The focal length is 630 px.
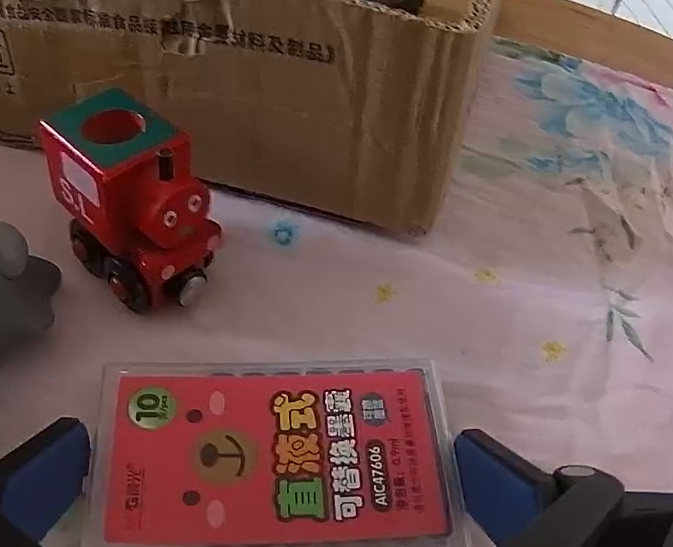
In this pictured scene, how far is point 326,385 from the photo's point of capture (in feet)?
0.489

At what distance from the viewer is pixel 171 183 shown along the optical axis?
15.8 centimetres

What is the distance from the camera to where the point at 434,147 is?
7.00 inches

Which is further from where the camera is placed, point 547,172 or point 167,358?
point 547,172

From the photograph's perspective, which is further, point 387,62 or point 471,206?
point 471,206

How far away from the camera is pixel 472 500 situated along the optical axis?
0.404 ft

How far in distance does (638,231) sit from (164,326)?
173 millimetres

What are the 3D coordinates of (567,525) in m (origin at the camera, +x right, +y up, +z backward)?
(0.032, -0.033, -0.077)

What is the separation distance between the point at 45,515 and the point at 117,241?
8.1 centimetres

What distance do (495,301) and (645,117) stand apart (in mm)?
161

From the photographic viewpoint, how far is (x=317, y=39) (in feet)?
0.537

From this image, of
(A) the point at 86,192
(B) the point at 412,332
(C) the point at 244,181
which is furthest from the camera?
(C) the point at 244,181

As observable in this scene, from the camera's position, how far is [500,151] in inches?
9.91

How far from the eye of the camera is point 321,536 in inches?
4.84

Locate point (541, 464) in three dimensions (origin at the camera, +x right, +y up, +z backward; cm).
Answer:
(5.5, -5.0, -15.8)

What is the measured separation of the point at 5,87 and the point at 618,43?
0.340 meters

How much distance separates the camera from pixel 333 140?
0.609ft

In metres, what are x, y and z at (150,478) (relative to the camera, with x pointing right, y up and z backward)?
(-0.039, -0.043, -0.126)

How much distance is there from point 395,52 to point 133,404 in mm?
110

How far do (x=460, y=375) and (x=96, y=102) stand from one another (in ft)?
0.426

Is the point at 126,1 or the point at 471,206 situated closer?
the point at 126,1

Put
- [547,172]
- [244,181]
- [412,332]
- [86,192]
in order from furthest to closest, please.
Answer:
[547,172] → [244,181] → [412,332] → [86,192]

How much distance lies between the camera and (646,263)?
0.693 ft
